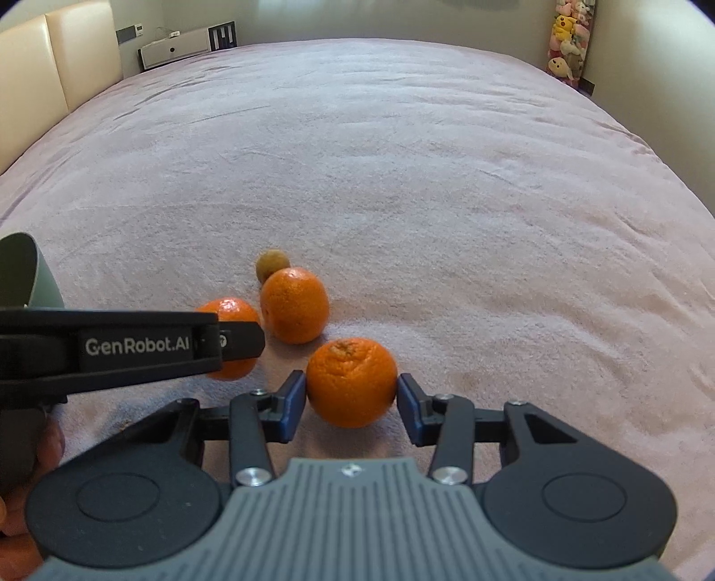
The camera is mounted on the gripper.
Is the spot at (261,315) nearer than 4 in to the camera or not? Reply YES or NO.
NO.
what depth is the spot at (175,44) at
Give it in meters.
1.228 m.
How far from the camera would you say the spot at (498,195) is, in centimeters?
31.1 cm.
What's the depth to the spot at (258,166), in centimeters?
35.6 cm.
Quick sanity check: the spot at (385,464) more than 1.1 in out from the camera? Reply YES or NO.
YES.
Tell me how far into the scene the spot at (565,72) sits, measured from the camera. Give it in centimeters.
140.8 cm.
